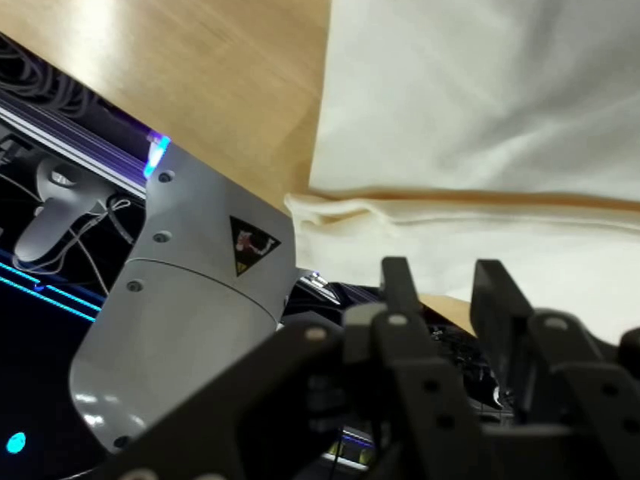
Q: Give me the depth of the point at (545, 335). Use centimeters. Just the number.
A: 12.4
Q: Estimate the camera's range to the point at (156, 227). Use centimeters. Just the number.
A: 37.1
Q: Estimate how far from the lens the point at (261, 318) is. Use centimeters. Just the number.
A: 36.9
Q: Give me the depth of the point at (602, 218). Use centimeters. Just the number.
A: 17.3
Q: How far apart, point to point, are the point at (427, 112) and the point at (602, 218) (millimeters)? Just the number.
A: 69
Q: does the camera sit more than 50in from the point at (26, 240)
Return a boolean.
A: False
